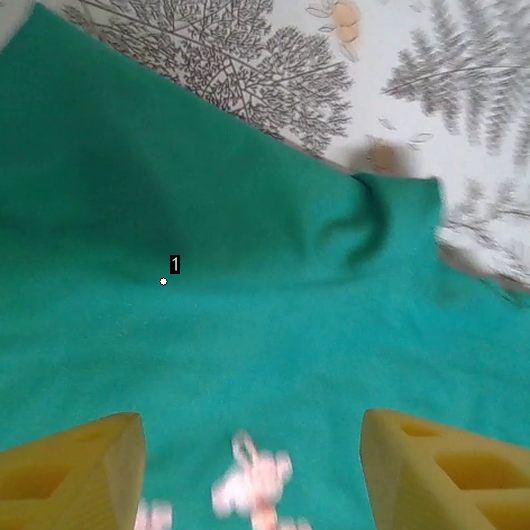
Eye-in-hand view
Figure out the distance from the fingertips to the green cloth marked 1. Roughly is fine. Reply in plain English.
The distance separating the green cloth marked 1 from the fingertips is 7 centimeters.
